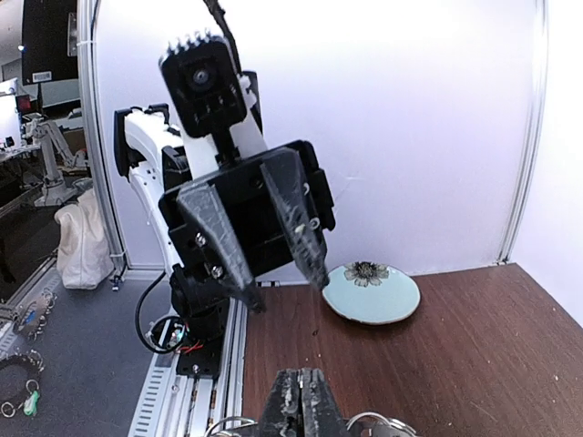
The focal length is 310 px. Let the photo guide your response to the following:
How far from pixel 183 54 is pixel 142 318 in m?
0.540

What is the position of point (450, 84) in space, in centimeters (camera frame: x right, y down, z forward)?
(33.2, -28.3, 56.6)

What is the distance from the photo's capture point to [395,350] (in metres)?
0.468

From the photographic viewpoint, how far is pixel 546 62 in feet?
1.695

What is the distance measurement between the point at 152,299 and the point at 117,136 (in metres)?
0.339

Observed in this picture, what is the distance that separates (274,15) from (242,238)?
0.493 meters

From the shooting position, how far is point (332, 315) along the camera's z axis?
55.7 cm

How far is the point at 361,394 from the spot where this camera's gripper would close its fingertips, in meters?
0.377

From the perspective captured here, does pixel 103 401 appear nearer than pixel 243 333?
Yes

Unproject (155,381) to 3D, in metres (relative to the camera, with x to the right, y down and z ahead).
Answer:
(-0.217, 0.255, 0.398)

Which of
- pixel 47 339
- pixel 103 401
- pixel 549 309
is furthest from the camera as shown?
pixel 549 309

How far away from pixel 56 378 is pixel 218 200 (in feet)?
1.658

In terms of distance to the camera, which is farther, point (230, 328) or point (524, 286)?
point (524, 286)

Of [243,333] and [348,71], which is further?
[348,71]

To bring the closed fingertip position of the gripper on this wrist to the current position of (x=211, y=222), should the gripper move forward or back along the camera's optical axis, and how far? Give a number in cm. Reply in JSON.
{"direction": "forward", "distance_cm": 4.6}

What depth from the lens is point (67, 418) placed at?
11.84 inches

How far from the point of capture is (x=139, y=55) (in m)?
0.495

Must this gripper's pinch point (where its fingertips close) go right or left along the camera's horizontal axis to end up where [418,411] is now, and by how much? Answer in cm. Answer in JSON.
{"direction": "right", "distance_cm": 17.3}

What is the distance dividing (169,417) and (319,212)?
369mm

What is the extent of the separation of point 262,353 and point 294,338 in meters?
0.064

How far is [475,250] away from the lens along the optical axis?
2.440ft

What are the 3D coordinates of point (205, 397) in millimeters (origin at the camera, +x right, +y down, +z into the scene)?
(-131, 264, 384)

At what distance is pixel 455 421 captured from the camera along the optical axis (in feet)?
1.080

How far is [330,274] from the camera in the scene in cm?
63.8

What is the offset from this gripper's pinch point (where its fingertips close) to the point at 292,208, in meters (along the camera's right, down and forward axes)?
(-0.003, -0.058, 0.050)

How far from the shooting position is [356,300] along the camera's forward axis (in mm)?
585

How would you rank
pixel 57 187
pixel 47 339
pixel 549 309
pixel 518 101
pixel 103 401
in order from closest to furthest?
pixel 103 401 → pixel 47 339 → pixel 549 309 → pixel 518 101 → pixel 57 187
